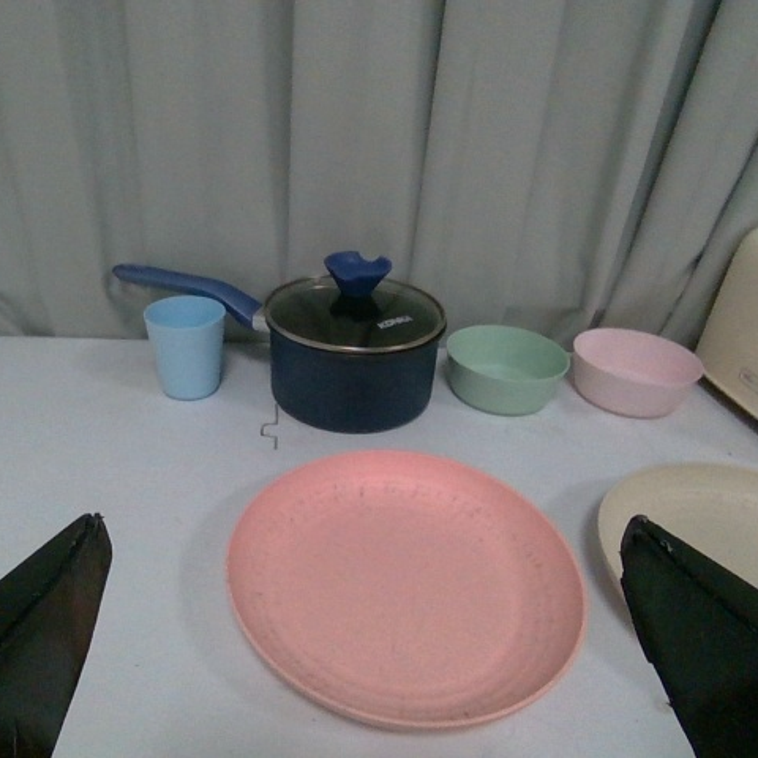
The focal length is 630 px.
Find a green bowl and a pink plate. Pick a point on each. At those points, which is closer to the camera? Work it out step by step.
Green bowl: pixel (501, 354), depth ≈ 67.3 cm
Pink plate: pixel (401, 588), depth ≈ 42.8 cm
Depths: 42.8 < 67.3
Answer: pink plate
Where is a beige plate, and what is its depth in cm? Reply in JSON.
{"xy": [735, 514], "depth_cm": 48.2}
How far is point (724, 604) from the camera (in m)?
0.078
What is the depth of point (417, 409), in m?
0.598
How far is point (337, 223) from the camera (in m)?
0.620
